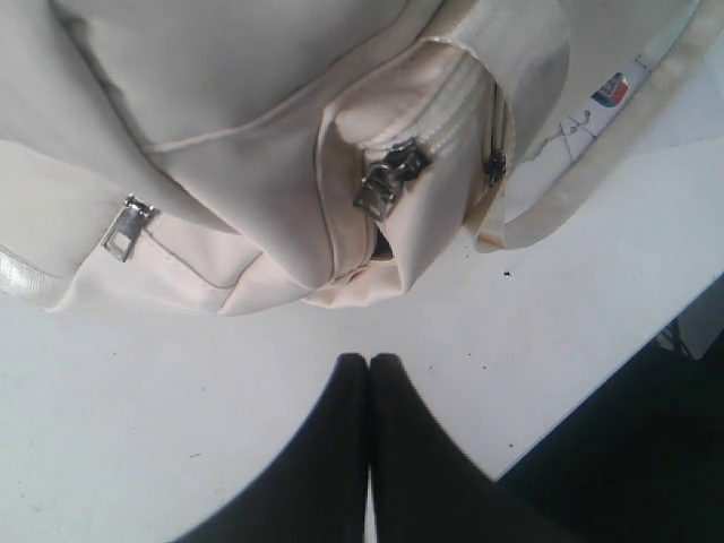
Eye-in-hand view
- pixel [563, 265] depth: 31 cm
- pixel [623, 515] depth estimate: 29 cm
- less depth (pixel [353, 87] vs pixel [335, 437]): pixel [335, 437]
